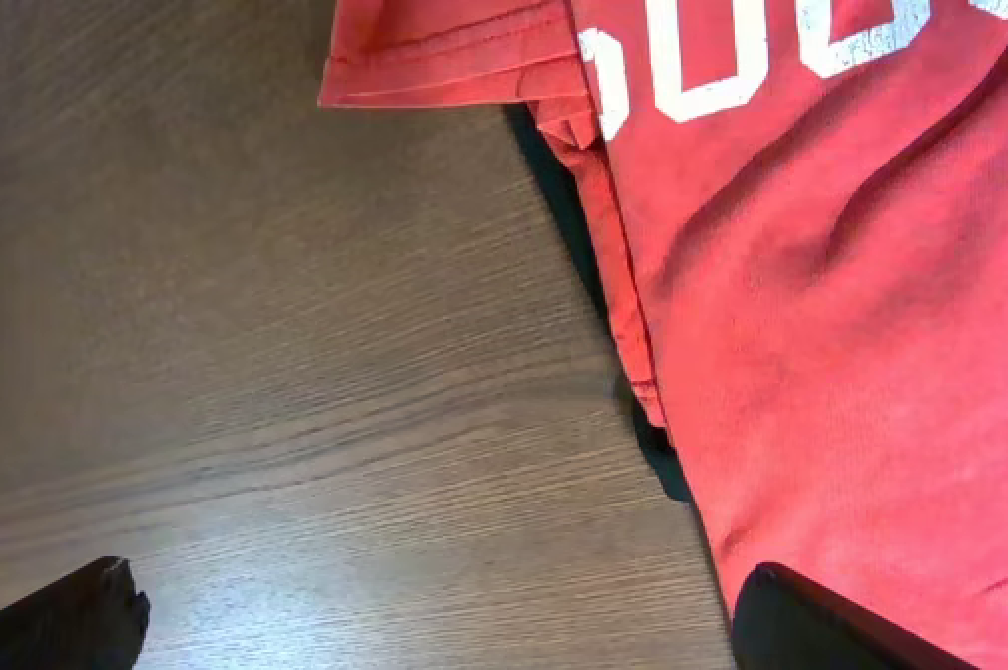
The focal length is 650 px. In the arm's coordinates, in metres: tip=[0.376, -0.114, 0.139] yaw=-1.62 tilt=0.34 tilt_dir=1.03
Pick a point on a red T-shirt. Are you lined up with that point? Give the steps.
Red T-shirt: pixel (823, 156)
Spot straight below the gripper: (562, 351)
Error right in the image: about 0.067 m
Error up in the image: about 0.065 m
Image right, in the arm's axes = (cos(yaw), sin(yaw)) = (cos(-1.62), sin(-1.62)) = (-0.049, -0.999)
Image up, in the arm's axes = (-sin(yaw), cos(yaw)) = (0.999, -0.049)
Move = error right * image right + error up * image up = 0.067 * (-0.049, -0.999) + 0.065 * (0.999, -0.049) = (0.062, -0.070) m
Goal = tip + move = (0.376, -0.114) + (0.062, -0.070) = (0.438, -0.184) m
Length of the move = sqrt(0.062^2 + (-0.070)^2) = 0.094 m
Lined up (within 0.02 m)? 0.094 >= 0.02, so no
